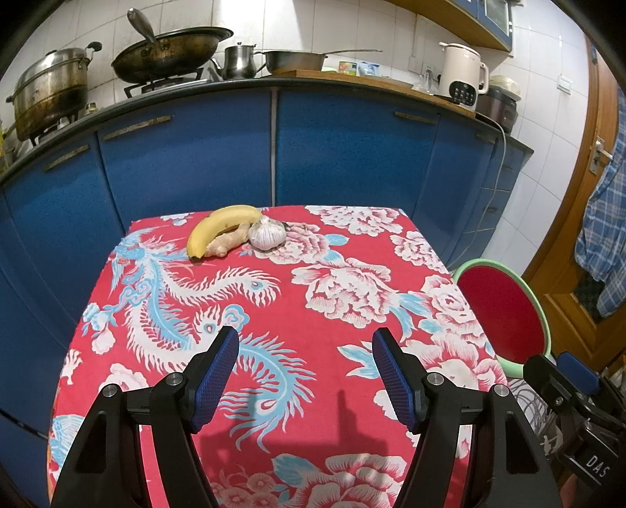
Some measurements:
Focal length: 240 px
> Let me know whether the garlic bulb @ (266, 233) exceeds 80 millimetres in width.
Nope
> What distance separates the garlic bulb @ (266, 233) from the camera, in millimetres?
Roughly 331 millimetres from the viewpoint.
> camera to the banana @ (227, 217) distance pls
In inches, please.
It's 14.4 inches away.
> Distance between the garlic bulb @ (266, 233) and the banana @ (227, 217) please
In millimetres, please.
It's about 85 millimetres.
